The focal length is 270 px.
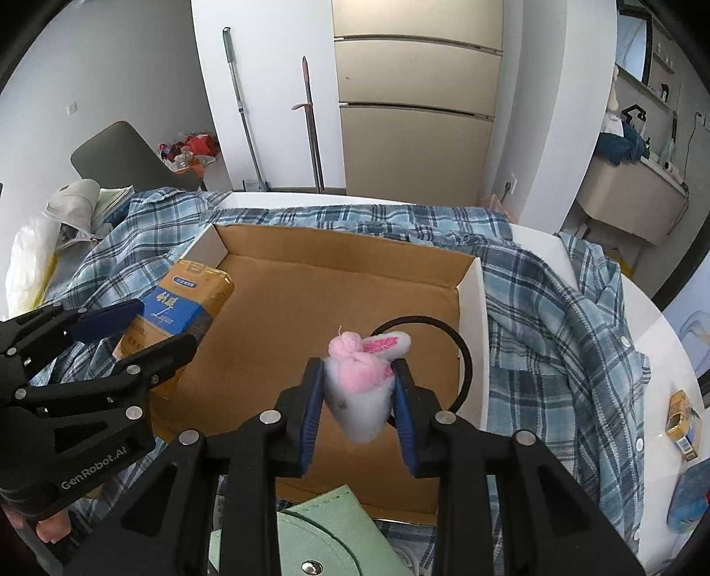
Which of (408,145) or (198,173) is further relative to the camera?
(198,173)

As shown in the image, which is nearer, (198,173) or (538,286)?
(538,286)

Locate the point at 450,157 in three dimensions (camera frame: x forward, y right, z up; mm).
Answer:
(827, 338, 487)

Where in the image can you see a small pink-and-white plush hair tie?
[360,376]

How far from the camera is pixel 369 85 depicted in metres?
0.680

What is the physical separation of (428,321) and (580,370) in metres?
0.130

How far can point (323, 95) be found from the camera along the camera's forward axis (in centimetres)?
111.6

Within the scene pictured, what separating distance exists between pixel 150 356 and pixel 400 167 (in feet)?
3.221

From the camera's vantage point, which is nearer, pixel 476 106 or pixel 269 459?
pixel 269 459

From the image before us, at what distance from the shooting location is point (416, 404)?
8.6cm

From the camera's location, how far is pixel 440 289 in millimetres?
222

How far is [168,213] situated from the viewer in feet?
0.984

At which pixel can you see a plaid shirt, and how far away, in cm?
(555,310), 18.1 cm

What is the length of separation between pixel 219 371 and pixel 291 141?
1539 millimetres

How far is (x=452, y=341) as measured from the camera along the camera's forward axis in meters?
0.194

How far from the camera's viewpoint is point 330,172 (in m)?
1.490

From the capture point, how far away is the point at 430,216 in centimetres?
29.3

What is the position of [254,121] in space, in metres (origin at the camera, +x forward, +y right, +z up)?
(1.266, -0.578, 1.014)

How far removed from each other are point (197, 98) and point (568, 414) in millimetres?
3661
